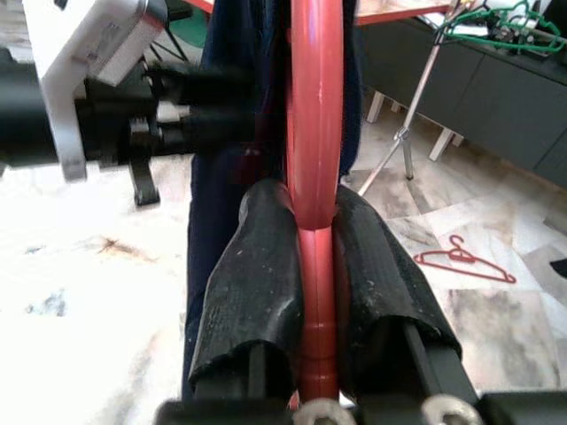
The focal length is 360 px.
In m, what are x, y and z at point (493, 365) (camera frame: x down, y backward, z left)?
(0.431, -1.006, -0.583)

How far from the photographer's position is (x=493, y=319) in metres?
1.116

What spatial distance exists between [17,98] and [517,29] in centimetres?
177.4

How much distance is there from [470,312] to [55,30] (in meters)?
1.260

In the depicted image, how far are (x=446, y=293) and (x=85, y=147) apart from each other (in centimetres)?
121.1

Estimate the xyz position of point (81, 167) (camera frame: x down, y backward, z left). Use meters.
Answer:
(-0.020, -0.166, 0.094)

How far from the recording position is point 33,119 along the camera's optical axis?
14.0cm

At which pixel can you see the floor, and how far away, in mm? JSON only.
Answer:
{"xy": [493, 241], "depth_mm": 1381}

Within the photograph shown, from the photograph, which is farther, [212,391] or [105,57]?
[105,57]

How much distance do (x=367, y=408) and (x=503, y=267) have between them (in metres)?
1.455

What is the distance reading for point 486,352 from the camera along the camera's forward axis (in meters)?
1.030

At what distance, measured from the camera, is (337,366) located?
6.9 centimetres

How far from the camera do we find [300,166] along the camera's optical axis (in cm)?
6.7

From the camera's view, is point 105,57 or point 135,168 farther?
point 135,168

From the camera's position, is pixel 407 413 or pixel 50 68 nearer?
pixel 407 413

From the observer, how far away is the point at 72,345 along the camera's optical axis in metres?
0.895

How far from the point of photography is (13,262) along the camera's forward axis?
1.031 m

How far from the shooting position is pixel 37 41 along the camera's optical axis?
12.3 cm
